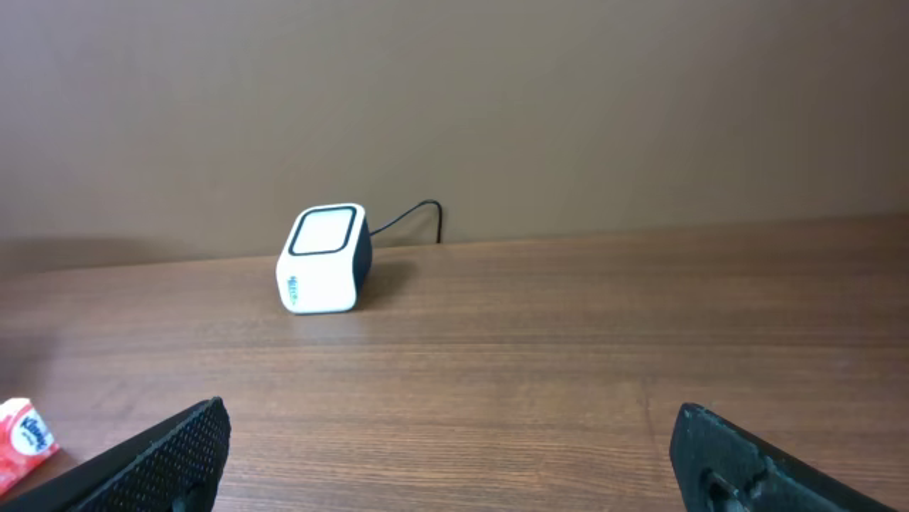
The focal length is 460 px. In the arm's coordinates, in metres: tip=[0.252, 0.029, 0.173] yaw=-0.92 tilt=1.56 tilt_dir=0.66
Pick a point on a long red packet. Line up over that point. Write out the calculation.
Long red packet: at (30, 445)
Where the gripper would land: below the image
Error right in the image: about -0.348 m
Error up in the image: about 0.180 m
Image right, in the arm's axes = (cos(yaw), sin(yaw)) = (cos(-0.92), sin(-0.92)) = (0.606, -0.796)
Image up, in the arm's axes = (-sin(yaw), cos(yaw)) = (0.796, 0.606)
Move = error right * image right + error up * image up = -0.348 * (0.606, -0.796) + 0.180 * (0.796, 0.606) = (-0.068, 0.386) m
Target = tip + move = (0.252, 0.029) + (-0.068, 0.386) = (0.184, 0.415) m
Distance to move = sqrt((-0.068)^2 + 0.386^2) = 0.392 m
Lined up to begin with (within 0.02 m)? 0.392 >= 0.02, so no
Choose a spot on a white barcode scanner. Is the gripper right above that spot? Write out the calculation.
White barcode scanner: at (327, 255)
Where the gripper would land: below the image
Error right in the image: about -0.157 m
Error up in the image: about 0.383 m
Image right, in the arm's axes = (cos(yaw), sin(yaw)) = (cos(-0.92), sin(-0.92)) = (0.606, -0.796)
Image up, in the arm's axes = (-sin(yaw), cos(yaw)) = (0.796, 0.606)
Move = error right * image right + error up * image up = -0.157 * (0.606, -0.796) + 0.383 * (0.796, 0.606) = (0.210, 0.357) m
Target = tip + move = (0.252, 0.029) + (0.210, 0.357) = (0.462, 0.386) m
Distance to move = sqrt(0.210^2 + 0.357^2) = 0.414 m
Lined up (within 0.02 m)? 0.414 >= 0.02, so no
